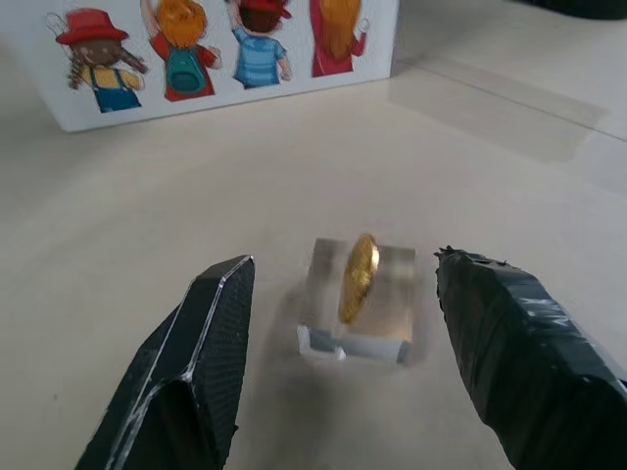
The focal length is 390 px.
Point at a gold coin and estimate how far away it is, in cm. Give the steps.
Location: (362, 266)
Edges: (344, 323), (372, 235)
Size in the image = √((372 − 344)² + (323 − 235)²) = 92 px
True size ≈ 2.4 cm
Depth = focal length × true size / size in the image = 390 × 2.4 / 92 = 10.2 cm
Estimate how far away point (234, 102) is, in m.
0.19
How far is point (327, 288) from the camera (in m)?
0.11
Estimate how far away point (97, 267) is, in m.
0.13
